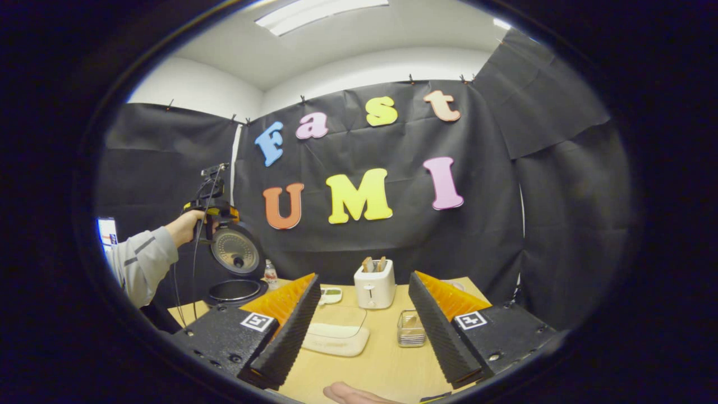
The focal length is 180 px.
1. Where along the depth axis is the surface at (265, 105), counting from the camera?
Estimated at 1662 mm.
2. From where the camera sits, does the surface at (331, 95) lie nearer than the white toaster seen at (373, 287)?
no
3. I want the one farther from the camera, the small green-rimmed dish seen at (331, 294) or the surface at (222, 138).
The surface at (222, 138) is further away.
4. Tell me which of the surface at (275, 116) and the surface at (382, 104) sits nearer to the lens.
It looks like the surface at (382, 104) is nearer.
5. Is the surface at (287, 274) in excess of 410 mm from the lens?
yes
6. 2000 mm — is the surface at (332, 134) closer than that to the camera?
yes
